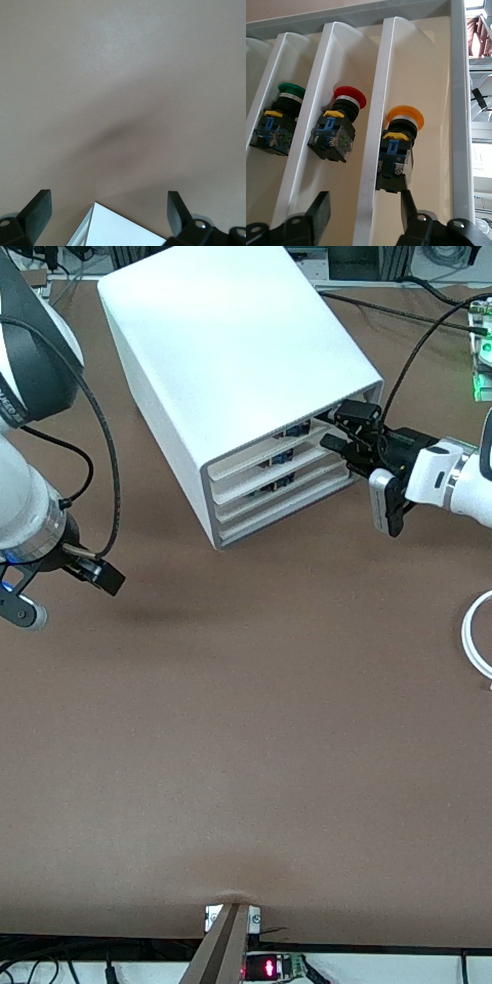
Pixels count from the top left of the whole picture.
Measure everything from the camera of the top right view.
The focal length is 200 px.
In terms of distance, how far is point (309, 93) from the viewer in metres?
0.19

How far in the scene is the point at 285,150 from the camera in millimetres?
209

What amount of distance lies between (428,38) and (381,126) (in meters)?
0.12

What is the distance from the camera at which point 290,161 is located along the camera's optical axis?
0.17 meters

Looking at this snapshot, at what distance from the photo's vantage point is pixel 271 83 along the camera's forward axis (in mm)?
224

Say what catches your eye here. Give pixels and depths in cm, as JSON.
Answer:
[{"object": "button", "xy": [398, 149], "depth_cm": 15.6}]

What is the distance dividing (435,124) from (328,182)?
166 millimetres

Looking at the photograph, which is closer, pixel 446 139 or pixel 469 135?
pixel 469 135

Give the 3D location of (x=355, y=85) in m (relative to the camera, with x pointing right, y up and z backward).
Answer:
(-0.018, 0.049, -0.263)

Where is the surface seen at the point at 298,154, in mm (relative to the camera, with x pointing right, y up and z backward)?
(-59, -27, -170)

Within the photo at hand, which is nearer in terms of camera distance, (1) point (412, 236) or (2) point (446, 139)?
(1) point (412, 236)

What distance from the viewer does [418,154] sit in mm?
277

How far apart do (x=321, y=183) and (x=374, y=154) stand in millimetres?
82

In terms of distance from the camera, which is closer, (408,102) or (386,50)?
(386,50)

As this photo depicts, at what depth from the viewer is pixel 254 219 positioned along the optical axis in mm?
201

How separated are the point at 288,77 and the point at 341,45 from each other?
76mm

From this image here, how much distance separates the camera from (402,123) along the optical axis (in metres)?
0.18

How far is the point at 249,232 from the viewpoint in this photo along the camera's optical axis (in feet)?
0.34
